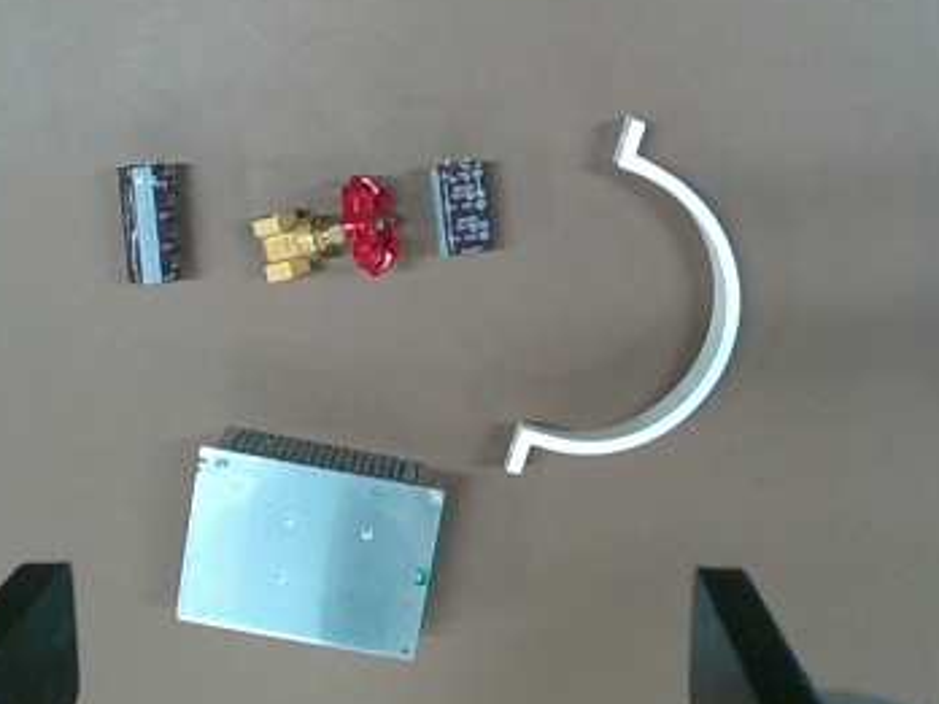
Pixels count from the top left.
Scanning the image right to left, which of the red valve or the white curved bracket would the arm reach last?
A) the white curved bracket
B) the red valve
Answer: B
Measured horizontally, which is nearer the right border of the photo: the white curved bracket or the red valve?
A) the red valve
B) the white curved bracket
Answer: B
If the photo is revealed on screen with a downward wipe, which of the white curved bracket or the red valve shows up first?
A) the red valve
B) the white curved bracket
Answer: A
